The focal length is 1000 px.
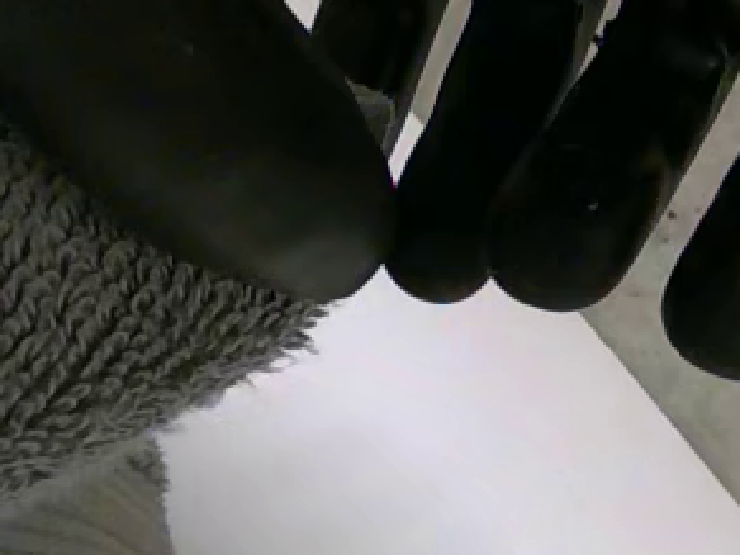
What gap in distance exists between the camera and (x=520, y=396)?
443mm

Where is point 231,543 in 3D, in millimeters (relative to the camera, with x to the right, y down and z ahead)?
(-36, 69, 257)

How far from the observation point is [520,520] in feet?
1.189

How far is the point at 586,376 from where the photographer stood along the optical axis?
0.520m

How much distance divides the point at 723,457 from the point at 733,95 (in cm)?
20.0

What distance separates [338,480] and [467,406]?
0.347 ft

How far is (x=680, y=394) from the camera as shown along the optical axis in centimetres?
56.2

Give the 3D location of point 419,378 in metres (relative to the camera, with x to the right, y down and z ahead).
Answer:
(0.020, 0.040, 0.389)

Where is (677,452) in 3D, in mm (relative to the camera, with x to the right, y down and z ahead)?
(170, 96, 535)

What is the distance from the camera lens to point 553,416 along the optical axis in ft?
1.481

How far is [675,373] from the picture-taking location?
1.848 feet

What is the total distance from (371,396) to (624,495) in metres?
0.155

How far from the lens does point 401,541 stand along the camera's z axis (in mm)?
305

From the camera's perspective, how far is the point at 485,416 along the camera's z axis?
404 mm

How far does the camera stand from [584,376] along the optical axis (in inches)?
20.46
